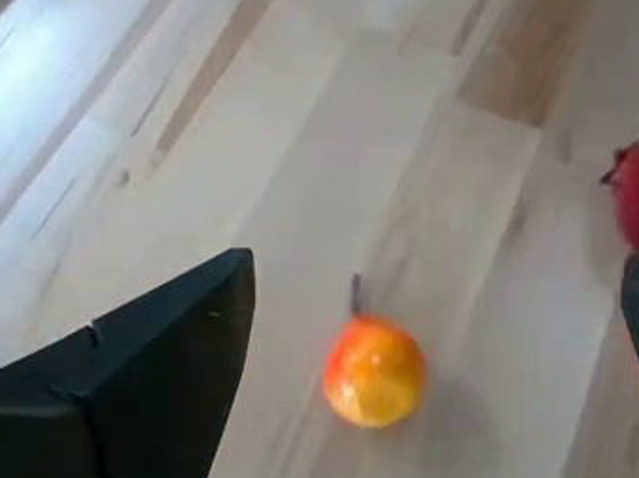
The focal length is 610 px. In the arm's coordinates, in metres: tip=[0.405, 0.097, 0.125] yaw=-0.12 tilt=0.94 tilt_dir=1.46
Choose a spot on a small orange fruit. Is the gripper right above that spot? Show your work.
Small orange fruit: pixel (373, 373)
Spot straight below the gripper: (425, 424)
Error right in the image ≈ -0.016 m
Error up in the image ≈ 0.009 m
Image right, in the arm's axes = (cos(yaw), sin(yaw)) = (cos(-0.12), sin(-0.12)) = (0.993, -0.120)
Image up, in the arm's axes = (-sin(yaw), cos(yaw)) = (0.120, 0.993)
Move = error right × image right + error up × image up = -0.016 × (0.993, -0.120) + 0.009 × (0.120, 0.993) = (-0.015, 0.011) m
Goal = tip + move = (0.405, 0.097) + (-0.015, 0.011) = (0.390, 0.108) m
Length of the move = √((-0.015)² + 0.011²) = 0.019 m
Lined up (within 0.02 m)? 0.019 < 0.02, so yes
